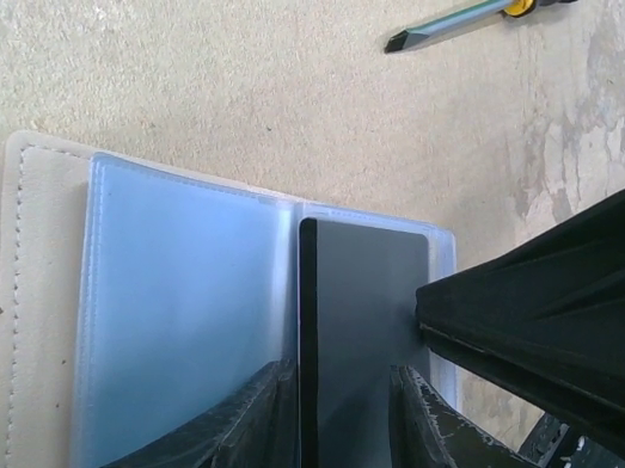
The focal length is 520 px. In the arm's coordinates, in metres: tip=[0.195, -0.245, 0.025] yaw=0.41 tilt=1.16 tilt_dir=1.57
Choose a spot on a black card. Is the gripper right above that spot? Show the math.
Black card: pixel (362, 311)
Where the gripper would land: (327, 374)
Gap right in the image ≈ 0.013 m
Gap up in the image ≈ 0.020 m
Image right, in the arm's axes = (cos(yaw), sin(yaw)) = (cos(0.41), sin(0.41)) = (0.917, 0.399)
Image up, in the arm's axes = (-sin(yaw), cos(yaw)) = (-0.399, 0.917)
Move = gap right · image right + gap up · image up = 0.013 · (0.917, 0.399) + 0.020 · (-0.399, 0.917) = (0.004, 0.024) m
Target = tip + move = (0.195, -0.245) + (0.004, 0.024) = (0.199, -0.221) m
Distance to move = √(0.004² + 0.024²) = 0.024 m
Lined up (within 0.02 m)? 0.024 ≥ 0.02, so no
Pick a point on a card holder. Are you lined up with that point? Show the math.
Card holder: pixel (34, 299)
Where the gripper would land: (327, 374)
Gap right in the image ≈ -0.075 m
Gap up in the image ≈ 0.015 m
Image right, in the arm's axes = (cos(yaw), sin(yaw)) = (cos(0.41), sin(0.41)) = (0.917, 0.399)
Image up, in the arm's axes = (-sin(yaw), cos(yaw)) = (-0.399, 0.917)
Move = gap right · image right + gap up · image up = -0.075 · (0.917, 0.399) + 0.015 · (-0.399, 0.917) = (-0.075, -0.016) m
Target = tip + move = (0.195, -0.245) + (-0.075, -0.016) = (0.120, -0.261) m
Distance to move = √((-0.075)² + (-0.016)²) = 0.077 m
Lined up (within 0.02 m)? 0.077 ≥ 0.02, so no
